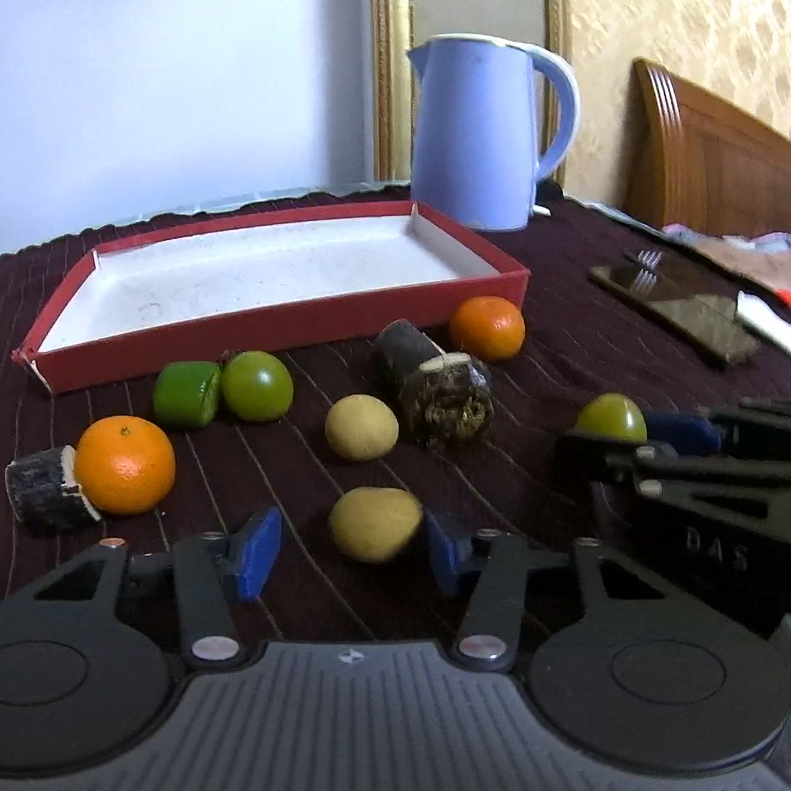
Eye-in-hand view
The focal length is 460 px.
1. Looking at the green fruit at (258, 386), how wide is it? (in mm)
roughly 33 mm
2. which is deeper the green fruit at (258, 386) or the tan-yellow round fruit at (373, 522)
the green fruit
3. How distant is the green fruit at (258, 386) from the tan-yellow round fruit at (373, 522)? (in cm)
roughly 9.0 cm
